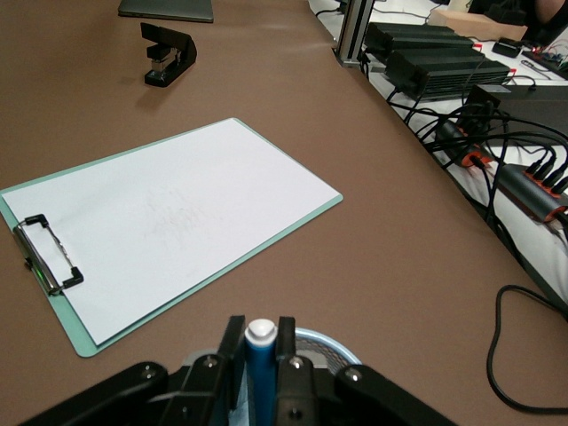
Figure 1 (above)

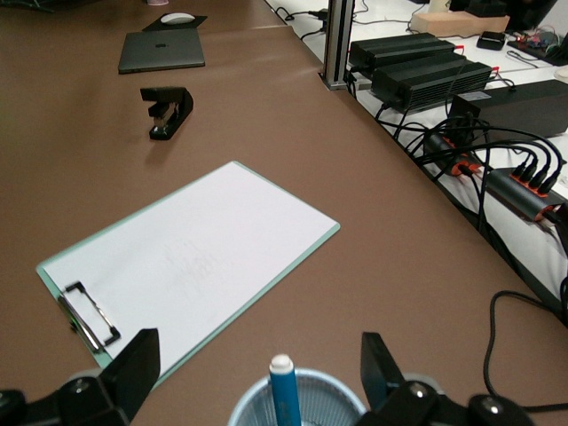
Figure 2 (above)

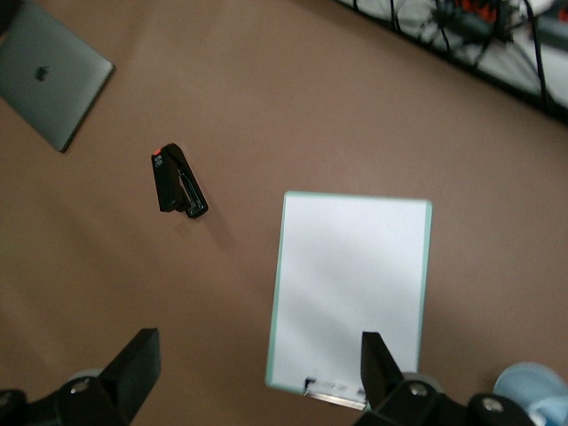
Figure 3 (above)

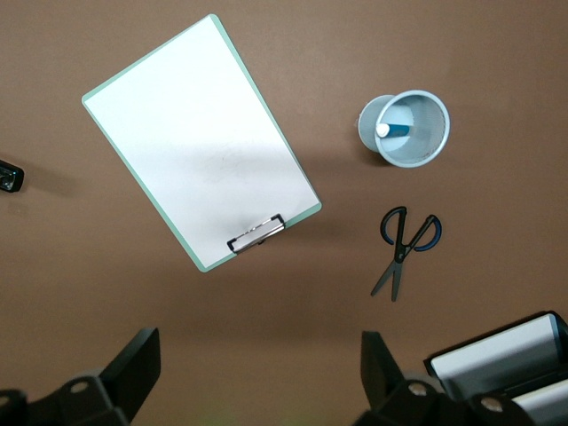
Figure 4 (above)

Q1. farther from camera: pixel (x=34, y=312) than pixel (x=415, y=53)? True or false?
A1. true

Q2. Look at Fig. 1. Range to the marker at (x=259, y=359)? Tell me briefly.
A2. Around 14.7 centimetres.

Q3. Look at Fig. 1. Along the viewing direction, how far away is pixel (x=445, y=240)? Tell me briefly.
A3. That's 39.4 centimetres.

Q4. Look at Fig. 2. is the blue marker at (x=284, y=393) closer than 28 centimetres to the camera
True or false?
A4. true

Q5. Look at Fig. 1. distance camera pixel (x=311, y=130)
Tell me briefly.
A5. It's 52.8 centimetres away.

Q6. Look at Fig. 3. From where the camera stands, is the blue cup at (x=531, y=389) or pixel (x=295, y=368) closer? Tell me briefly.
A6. The blue cup at (x=531, y=389), by the look of it.

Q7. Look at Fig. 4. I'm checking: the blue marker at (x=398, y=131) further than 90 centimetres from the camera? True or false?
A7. false

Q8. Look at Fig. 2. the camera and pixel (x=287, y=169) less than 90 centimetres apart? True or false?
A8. true

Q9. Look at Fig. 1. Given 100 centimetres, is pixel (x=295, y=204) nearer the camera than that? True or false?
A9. true

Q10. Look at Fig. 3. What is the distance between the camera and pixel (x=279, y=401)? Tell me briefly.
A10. Somewhere near 53.5 centimetres.

